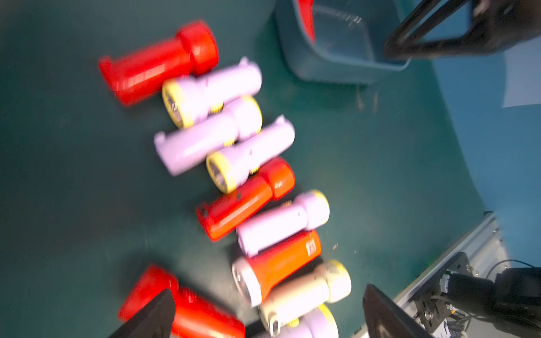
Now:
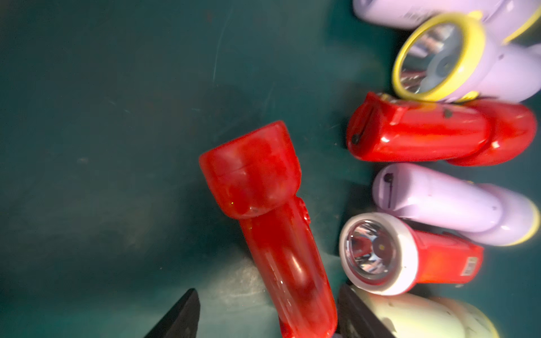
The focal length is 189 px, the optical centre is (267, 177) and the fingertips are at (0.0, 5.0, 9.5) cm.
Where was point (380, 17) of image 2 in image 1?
[182, 169]
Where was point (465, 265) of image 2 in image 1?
[307, 249]
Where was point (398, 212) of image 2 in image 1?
[247, 254]
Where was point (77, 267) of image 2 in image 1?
out of view
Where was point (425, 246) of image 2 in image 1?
[268, 262]
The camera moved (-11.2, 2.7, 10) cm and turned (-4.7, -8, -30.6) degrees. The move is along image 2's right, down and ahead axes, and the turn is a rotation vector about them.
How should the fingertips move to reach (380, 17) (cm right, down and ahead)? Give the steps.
In image 1: (182, 169)
Lens distortion: small
Without the rotation = (182, 169) rotated by (4.7, 8, 30.6) degrees = (229, 121)
Parallax in x = 229 - 380 = -151 px
Pixels from centre = 229 - 267 = -38 px
Depth = (focal length * move right - pixels from centre * move ahead) / parallax = (189 * (-11.2) - (-38) * 10) / (-151) = (-2116.8 - (-380)) / (-151) = -1736.8 / (-151) = 11.5 cm
Right of the camera: about 6.9 cm
Down from the camera: about -9.2 cm
From the fingertips = (right, down, depth) - fingertips = (6.9, -9.2, 11.5) - (0.0, 5.0, 9.5) = (6.9, -14.2, 2.0) cm
Would closing now pinch that exact spot? no
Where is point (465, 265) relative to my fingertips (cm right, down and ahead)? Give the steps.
In image 1: (307, 249)
Lens distortion: small
Without the rotation = (307, 249) rotated by (4.7, 8, 30.6) degrees = (294, 251)
Parallax in x = 294 - 465 = -171 px
Pixels from centre = 294 - 267 = 27 px
Depth = (focal length * move right - pixels from centre * move ahead) / parallax = (189 * (-11.2) - 27 * 10) / (-171) = (-2116.8 - 270) / (-171) = -2386.8 / (-171) = 14.0 cm
Right of the camera: about 14.8 cm
Down from the camera: about 6.1 cm
From the fingertips = (right, down, depth) - fingertips = (14.8, 6.1, 14.0) - (0.0, 5.0, 9.5) = (14.8, 1.1, 4.5) cm
Would closing now pinch that exact spot? no
